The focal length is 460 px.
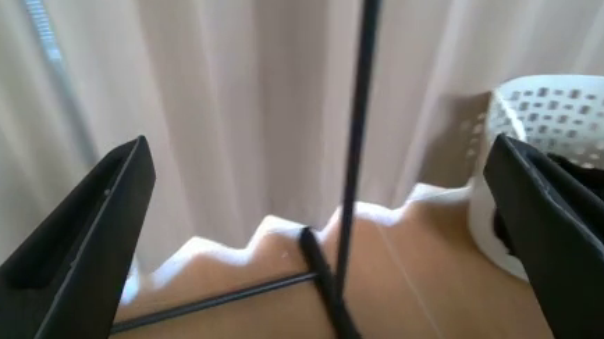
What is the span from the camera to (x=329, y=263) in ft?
3.468

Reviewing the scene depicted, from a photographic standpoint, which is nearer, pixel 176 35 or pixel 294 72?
pixel 176 35

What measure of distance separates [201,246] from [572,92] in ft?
3.028

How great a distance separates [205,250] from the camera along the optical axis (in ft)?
3.513

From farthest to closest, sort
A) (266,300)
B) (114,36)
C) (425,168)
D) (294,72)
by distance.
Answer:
(425,168)
(266,300)
(294,72)
(114,36)

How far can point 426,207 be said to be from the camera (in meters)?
1.190

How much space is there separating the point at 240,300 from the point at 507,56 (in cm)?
74.6

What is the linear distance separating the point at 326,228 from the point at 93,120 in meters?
0.617

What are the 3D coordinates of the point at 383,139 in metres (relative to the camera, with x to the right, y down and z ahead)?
(0.174, -0.065, 1.002)

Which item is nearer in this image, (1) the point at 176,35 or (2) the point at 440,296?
(1) the point at 176,35

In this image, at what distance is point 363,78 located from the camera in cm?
56.4

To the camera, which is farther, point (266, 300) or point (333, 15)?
point (266, 300)

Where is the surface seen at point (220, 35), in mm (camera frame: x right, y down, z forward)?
(-126, -206, 698)

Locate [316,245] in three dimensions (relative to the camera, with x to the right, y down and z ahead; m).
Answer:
(0.031, 0.175, 1.061)

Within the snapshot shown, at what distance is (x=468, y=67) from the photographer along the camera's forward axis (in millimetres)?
946

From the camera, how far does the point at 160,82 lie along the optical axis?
750 mm

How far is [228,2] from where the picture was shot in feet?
2.255

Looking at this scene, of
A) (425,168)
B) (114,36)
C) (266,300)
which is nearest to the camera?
(114,36)

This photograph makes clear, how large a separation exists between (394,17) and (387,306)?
58.4cm

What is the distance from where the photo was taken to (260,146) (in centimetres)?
94.3

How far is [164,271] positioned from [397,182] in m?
0.573

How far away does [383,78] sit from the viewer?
2.951ft

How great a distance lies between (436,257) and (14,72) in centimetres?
90.6
